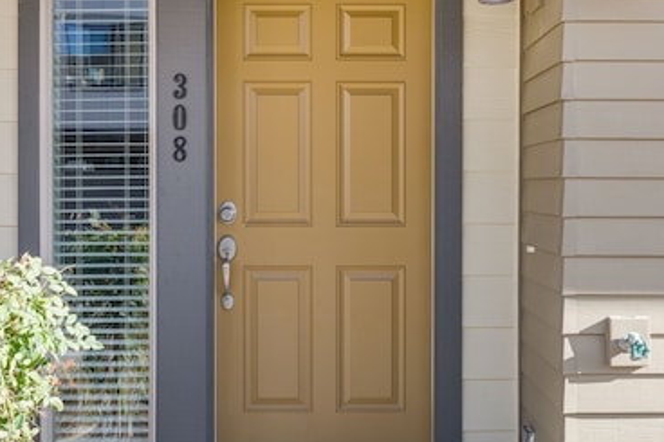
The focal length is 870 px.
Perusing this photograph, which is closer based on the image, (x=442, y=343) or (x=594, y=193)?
(x=594, y=193)

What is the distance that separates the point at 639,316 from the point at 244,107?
158 cm

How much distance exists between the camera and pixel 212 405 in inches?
126

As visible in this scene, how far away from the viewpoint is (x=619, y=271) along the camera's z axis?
2.57 metres

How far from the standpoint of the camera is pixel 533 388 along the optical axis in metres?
2.96

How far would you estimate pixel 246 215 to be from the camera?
330 cm

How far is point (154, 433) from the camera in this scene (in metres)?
3.17

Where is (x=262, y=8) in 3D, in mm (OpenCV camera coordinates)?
(-261, -801, 3244)

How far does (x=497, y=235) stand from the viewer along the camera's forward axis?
3.13m

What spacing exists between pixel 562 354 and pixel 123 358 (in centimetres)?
156

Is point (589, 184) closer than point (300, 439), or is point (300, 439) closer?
point (589, 184)

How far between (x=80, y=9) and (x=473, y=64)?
144 cm

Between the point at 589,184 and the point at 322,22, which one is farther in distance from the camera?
the point at 322,22

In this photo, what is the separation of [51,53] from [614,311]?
2.12m

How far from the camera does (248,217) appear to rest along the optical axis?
3299mm

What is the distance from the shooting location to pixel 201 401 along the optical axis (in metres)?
3.15

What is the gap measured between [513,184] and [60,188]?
164 centimetres

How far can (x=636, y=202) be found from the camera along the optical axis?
8.39ft

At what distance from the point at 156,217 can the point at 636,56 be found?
1.70m

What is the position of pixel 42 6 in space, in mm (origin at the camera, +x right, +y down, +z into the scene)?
(-1038, -770, 3094)

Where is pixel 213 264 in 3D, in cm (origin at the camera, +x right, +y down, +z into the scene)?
(-44, 16, 323)
